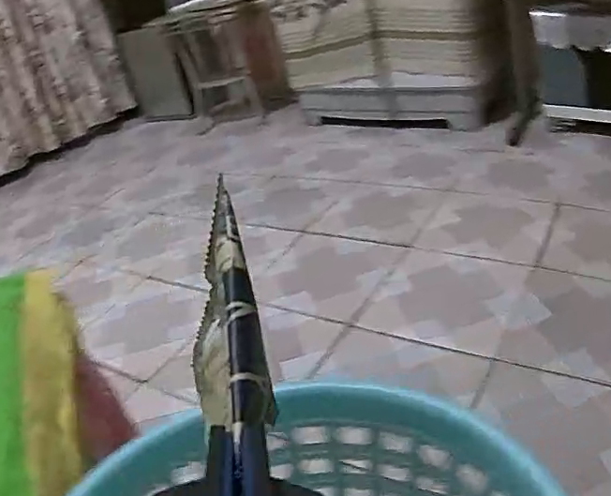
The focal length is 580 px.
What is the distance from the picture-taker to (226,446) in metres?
0.10

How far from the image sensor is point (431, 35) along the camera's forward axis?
1773 millimetres

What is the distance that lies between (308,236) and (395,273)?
0.983 feet

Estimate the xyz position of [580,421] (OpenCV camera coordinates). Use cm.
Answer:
(44.1, 26.1, 80.9)

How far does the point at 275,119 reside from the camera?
243.4 centimetres

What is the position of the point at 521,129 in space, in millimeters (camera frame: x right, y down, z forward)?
(720, -394, 1798)

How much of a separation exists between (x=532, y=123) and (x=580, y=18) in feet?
1.43

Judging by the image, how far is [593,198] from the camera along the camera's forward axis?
4.500 feet

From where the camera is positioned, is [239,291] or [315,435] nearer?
[239,291]

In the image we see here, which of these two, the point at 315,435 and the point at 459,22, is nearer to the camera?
the point at 315,435

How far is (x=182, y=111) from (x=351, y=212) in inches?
61.09

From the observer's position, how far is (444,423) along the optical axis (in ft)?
0.85

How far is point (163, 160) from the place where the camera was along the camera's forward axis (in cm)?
226.9

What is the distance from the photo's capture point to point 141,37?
8.719 ft

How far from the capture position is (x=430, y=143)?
185.1cm

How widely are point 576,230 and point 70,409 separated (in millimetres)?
1195

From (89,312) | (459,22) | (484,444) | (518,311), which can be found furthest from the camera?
(459,22)

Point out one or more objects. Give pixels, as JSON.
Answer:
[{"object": "light blue mesh basket", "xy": [541, 472]}]
